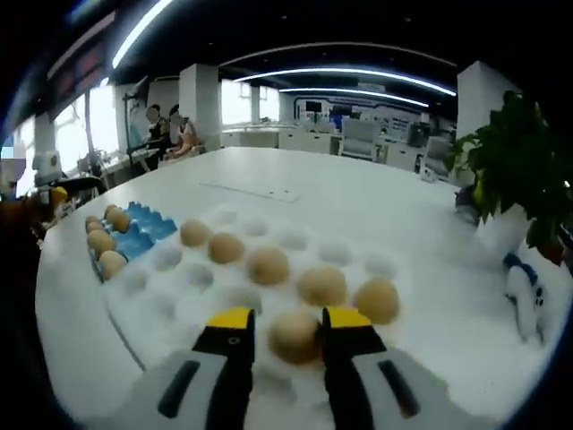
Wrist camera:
distance from the white tray at x=170, y=305 to the blue egg tray at x=136, y=238?
163 mm

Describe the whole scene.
A gripper with yellow-tipped fingers is at a brown egg over a white egg tray on a white table, with a row of other eggs in the tray. A blue tray holding more eggs sits to the left, and a leafy plant is on the right. Behind the table is a large office-like room with bright strip lights, chairs, windows and people at the left.

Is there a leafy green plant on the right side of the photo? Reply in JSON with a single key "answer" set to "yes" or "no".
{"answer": "yes"}

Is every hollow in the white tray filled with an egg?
No, many of the hollows in the white tray are empty.

Now find how far the spot at x=240, y=99 is from the spot at x=353, y=157.
4817 mm

Tell me the depth offset from the spot at x=334, y=316 to the white tray at x=170, y=305.
39 mm

How far do you reckon the spot at x=420, y=281 is from the spot at x=243, y=98?
6621 mm

